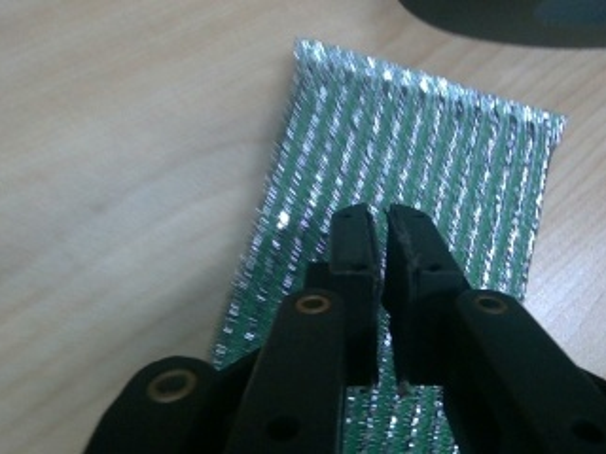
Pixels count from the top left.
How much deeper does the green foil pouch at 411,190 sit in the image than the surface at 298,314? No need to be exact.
Roughly 6 cm
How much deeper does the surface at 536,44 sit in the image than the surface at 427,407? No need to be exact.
Roughly 4 cm
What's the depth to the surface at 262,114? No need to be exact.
Roughly 14 cm
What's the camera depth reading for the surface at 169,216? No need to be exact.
Roughly 14 cm
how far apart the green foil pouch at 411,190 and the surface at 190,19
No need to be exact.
Roughly 10 cm
